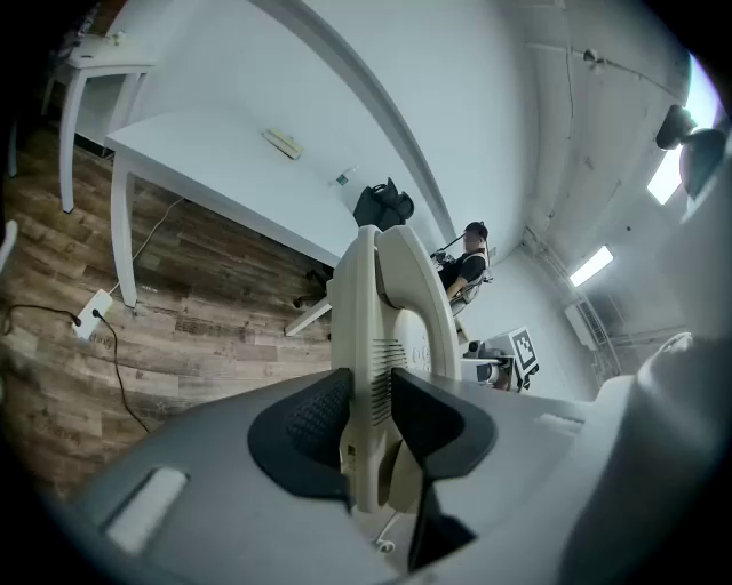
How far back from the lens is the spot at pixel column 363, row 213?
In this image, the depth of the spot at pixel column 363, row 213 is roughly 112.0cm.

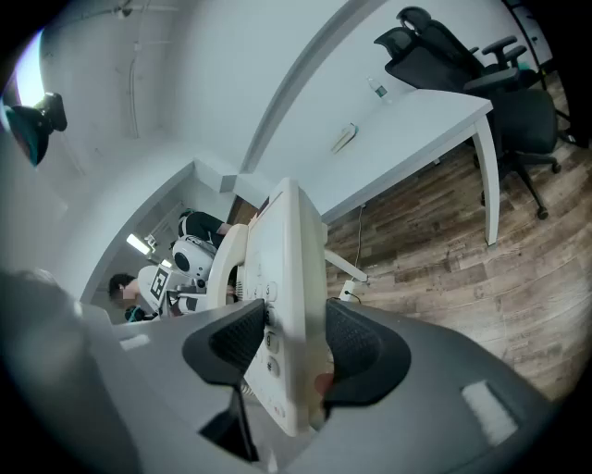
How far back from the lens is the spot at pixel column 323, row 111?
In this image, the depth of the spot at pixel column 323, row 111 is roughly 104.7cm.

